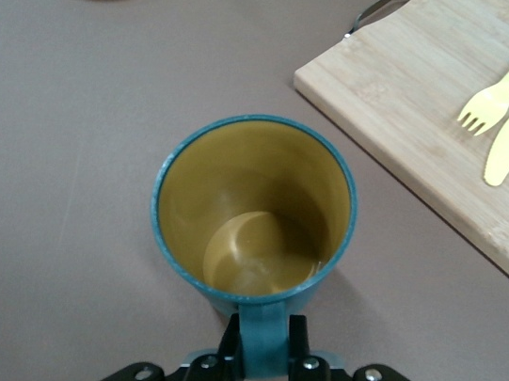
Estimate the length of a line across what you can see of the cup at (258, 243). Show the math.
Real size ≈ 7.1 cm
Endpoints: (153, 193), (325, 275)
Apparent size = √((325 − 153)² + (275 − 193)²) = 191 px
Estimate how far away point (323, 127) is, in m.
0.280
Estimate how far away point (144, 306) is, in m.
0.222
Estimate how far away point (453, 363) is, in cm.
21.2
